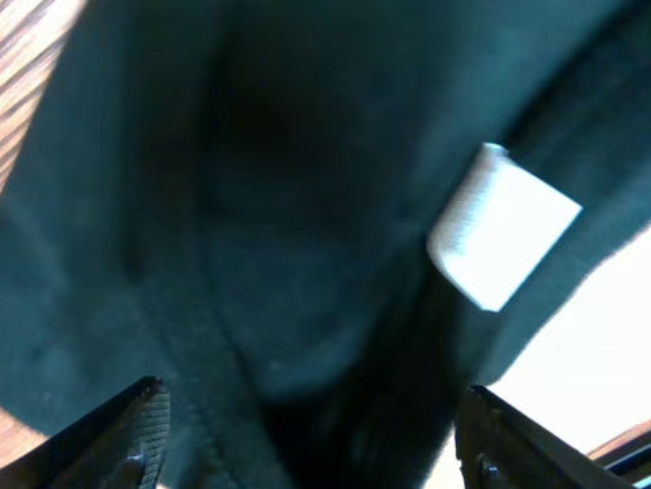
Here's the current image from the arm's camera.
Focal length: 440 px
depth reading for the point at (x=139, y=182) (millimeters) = 146
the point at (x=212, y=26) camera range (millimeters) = 127
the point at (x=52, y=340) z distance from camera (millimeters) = 172
